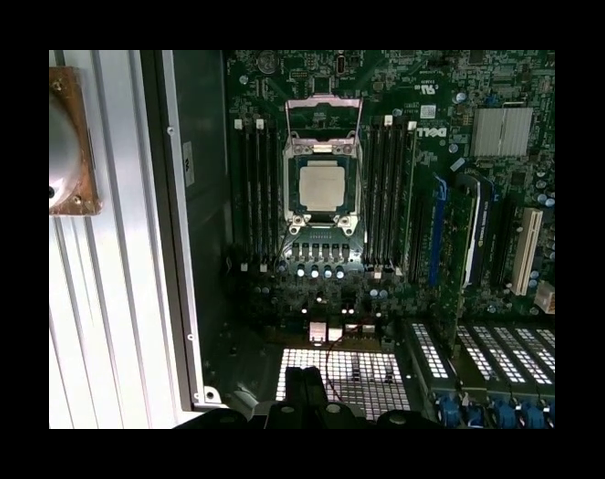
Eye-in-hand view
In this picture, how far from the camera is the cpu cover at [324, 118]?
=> around 33.8 centimetres
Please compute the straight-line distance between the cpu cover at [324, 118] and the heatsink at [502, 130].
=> around 15.7 centimetres
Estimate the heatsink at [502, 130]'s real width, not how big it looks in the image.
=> around 4.7 centimetres
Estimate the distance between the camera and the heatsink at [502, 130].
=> around 31.6 centimetres
